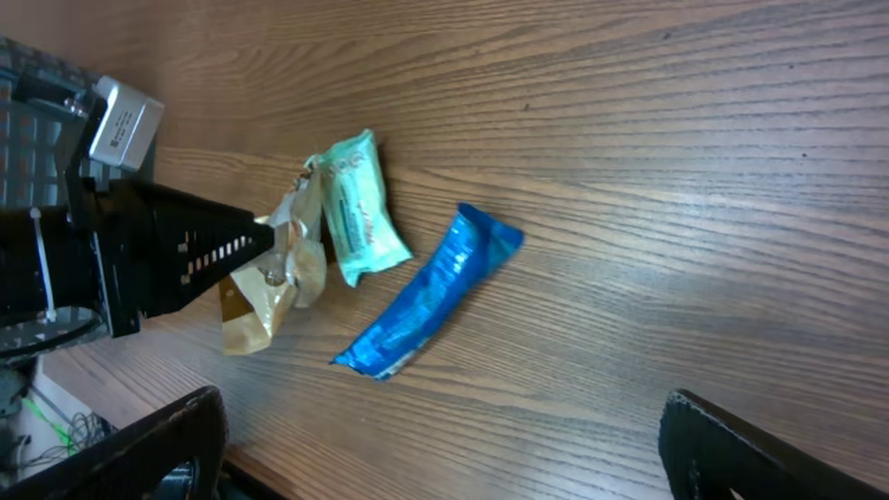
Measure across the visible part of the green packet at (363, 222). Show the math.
True span ≈ 12.3 cm
Edge pixels: (337, 143), (379, 270)
Span in the image = √((379 - 337)² + (270 - 143)²) = 134 px
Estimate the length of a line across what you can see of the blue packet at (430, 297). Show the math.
True span ≈ 17.1 cm
Edge pixels: (368, 374), (494, 220)
Span in the image = √((494 - 368)² + (374 - 220)²) = 199 px
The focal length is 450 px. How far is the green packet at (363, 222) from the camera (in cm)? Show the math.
Depth = focal length × true span / span in the image = 450 × 12.3 / 134 = 41.3 cm
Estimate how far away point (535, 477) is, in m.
0.348
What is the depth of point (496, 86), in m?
0.370
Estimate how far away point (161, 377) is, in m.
0.619
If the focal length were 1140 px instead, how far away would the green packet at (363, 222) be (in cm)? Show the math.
Depth = focal length × true span / span in the image = 1140 × 12.3 / 134 = 104.6 cm
